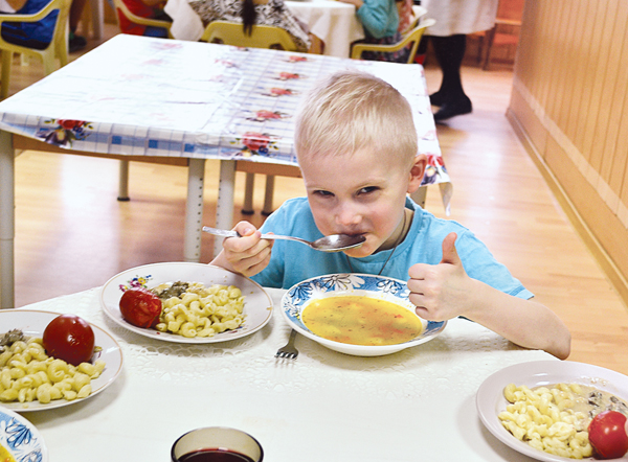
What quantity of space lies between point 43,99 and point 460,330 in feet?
4.07

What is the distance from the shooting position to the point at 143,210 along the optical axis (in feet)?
10.2

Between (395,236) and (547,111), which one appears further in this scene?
(547,111)

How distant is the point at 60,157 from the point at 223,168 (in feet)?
7.60

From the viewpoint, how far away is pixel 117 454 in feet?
2.17

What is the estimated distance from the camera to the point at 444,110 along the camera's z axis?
4871mm

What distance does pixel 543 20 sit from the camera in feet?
14.5

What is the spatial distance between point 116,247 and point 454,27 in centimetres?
310

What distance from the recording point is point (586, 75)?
340 cm

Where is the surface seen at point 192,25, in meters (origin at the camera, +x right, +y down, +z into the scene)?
(-0.63, -1.06, 3.43)

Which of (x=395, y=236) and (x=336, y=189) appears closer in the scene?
(x=336, y=189)

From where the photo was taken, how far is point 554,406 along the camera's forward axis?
770 millimetres

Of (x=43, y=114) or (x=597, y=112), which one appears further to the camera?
(x=597, y=112)

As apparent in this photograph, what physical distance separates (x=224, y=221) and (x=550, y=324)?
0.97 meters

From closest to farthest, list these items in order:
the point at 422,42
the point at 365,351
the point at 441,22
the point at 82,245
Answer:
the point at 365,351, the point at 82,245, the point at 441,22, the point at 422,42

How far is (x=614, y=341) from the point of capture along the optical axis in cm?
235

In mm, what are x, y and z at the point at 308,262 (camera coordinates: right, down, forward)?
(-11, 60, 1240)

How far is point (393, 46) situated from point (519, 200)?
114 cm

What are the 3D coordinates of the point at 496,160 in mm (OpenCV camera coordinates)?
(1172, -453, 4258)

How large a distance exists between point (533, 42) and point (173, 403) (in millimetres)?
4588

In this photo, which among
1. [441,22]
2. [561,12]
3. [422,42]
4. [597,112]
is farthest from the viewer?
[422,42]

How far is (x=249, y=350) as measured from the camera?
2.87 ft

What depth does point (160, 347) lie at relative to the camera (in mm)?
863
